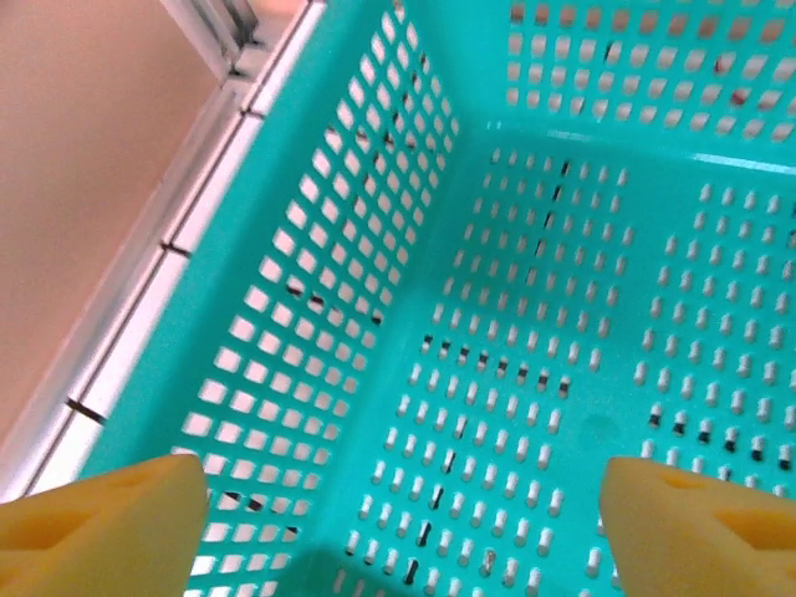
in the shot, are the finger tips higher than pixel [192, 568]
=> yes
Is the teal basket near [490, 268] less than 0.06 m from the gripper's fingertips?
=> no
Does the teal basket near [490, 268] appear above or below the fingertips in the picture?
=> above
